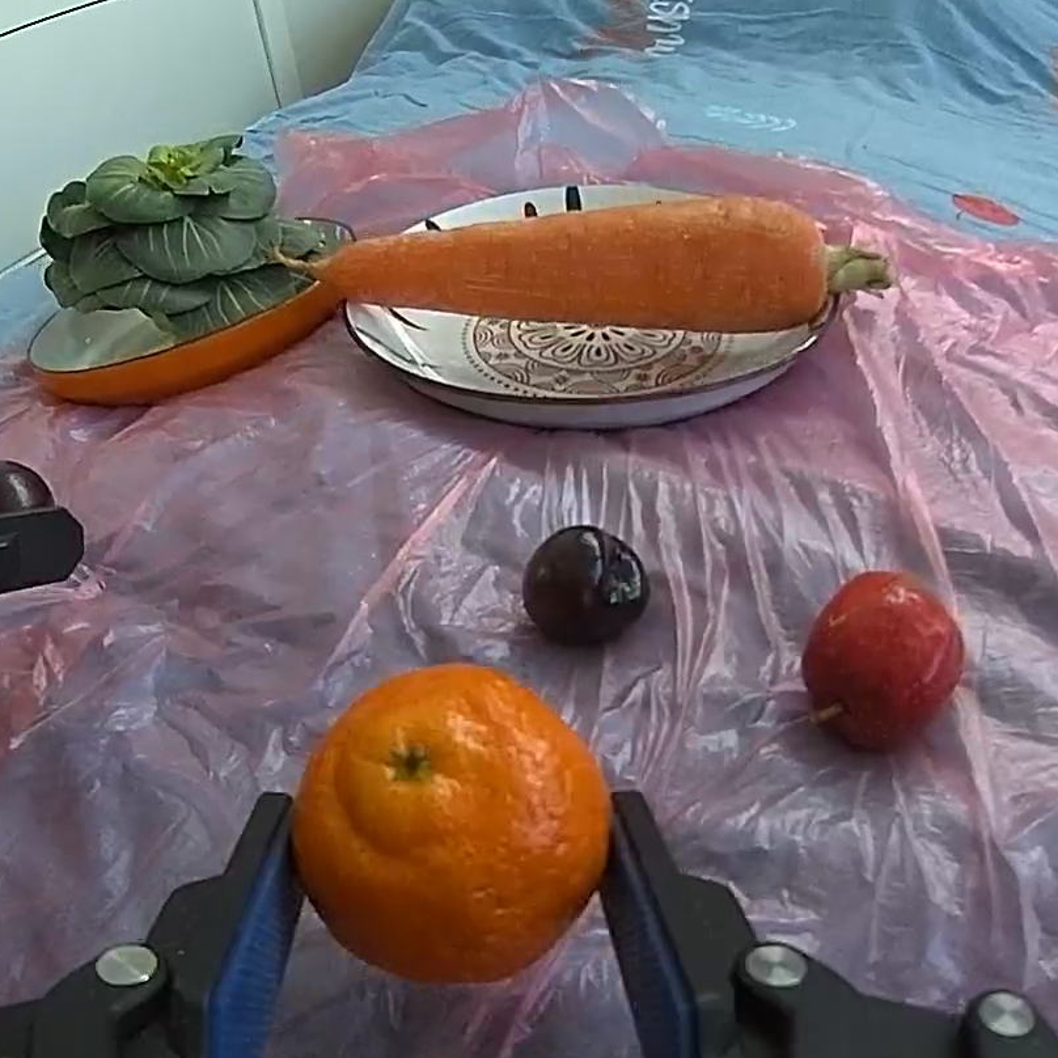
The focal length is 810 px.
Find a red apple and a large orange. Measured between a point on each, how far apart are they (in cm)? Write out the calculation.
Red apple: pixel (883, 654), depth ≈ 14.0 cm
Large orange: pixel (455, 813), depth ≈ 9.4 cm
Gap across the image ≈ 8.5 cm
Depth gap = 14.0 - 9.4 = 4.6 cm
Total distance = √(gap across the image² + depth gap²) = √(8.5² + 4.6²) = 9.7 cm
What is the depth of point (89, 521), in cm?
24.5
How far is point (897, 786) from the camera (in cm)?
13.8
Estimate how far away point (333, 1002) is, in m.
0.13
